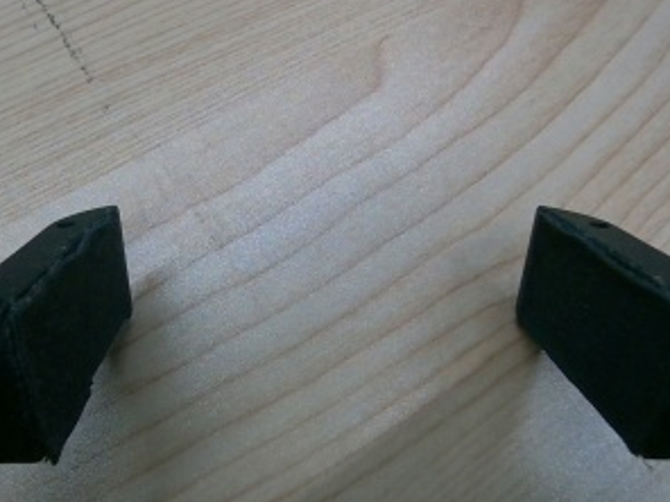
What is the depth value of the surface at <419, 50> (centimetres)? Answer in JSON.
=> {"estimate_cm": 13.6}
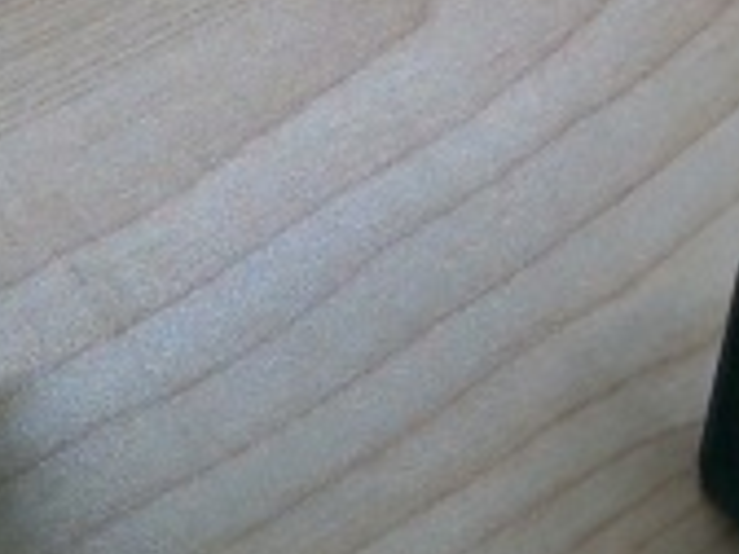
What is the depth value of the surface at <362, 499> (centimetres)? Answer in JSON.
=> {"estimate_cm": 10.5}
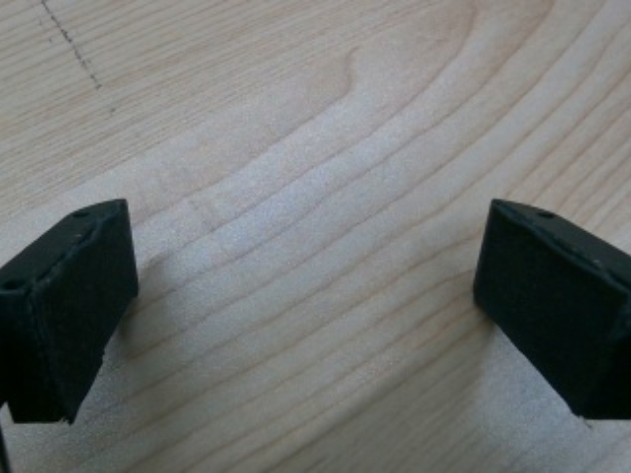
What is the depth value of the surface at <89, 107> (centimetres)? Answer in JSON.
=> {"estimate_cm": 12.2}
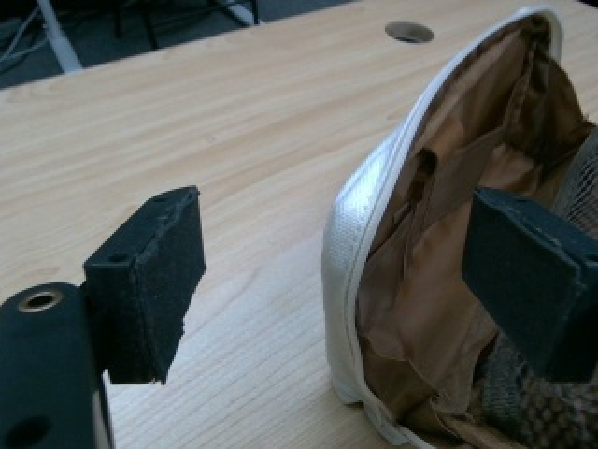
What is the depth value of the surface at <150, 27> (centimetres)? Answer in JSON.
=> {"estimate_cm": 172.3}
